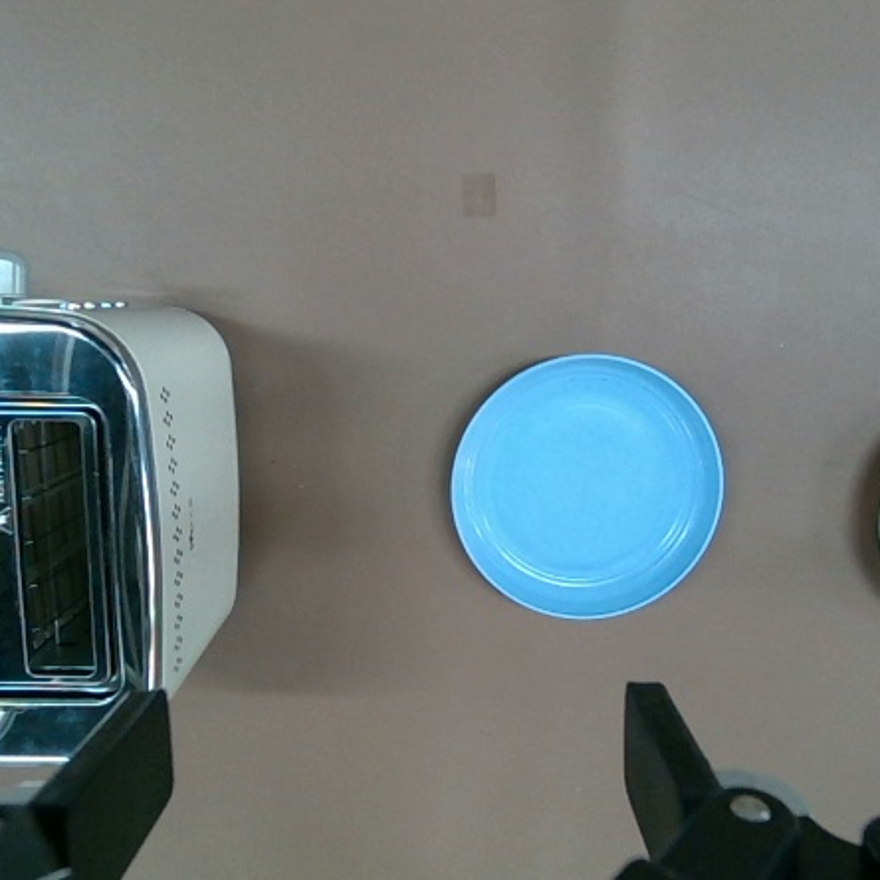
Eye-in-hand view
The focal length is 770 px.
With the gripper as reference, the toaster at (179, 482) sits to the left.
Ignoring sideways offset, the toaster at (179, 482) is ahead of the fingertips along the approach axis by 11 inches.
